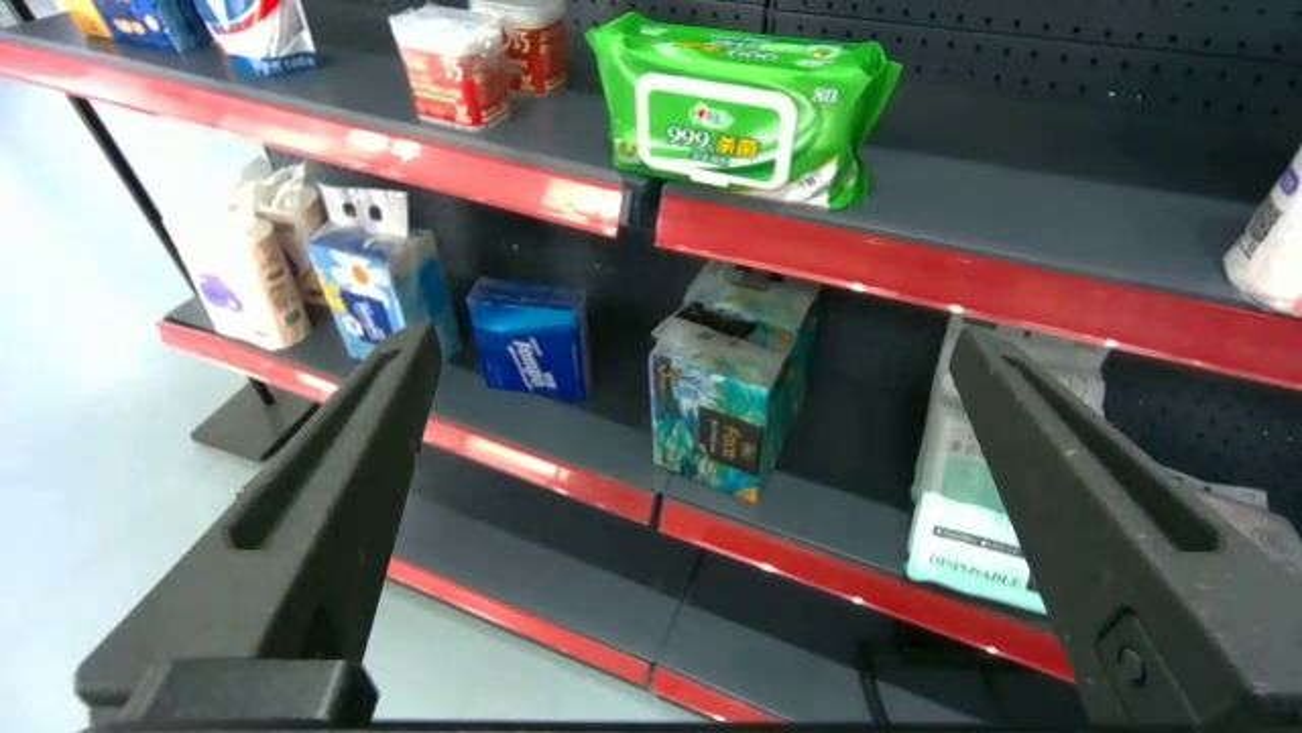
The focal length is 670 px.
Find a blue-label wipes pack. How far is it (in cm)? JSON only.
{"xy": [525, 316], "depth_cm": 79.7}
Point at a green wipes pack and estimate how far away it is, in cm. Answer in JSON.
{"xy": [743, 108], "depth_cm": 44.7}
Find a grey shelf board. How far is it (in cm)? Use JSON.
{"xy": [540, 424], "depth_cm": 85.0}
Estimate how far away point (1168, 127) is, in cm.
58.5
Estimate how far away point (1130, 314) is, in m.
0.42
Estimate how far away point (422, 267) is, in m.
0.83
